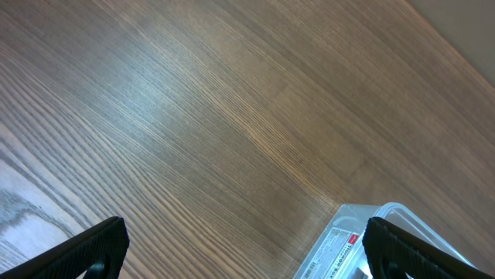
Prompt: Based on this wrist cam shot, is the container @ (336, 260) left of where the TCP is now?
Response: No.

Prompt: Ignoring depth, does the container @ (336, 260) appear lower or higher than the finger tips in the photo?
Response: Lower.

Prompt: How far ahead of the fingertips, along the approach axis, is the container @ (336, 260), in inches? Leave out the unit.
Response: 4.6

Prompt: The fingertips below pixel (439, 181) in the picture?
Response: Yes.

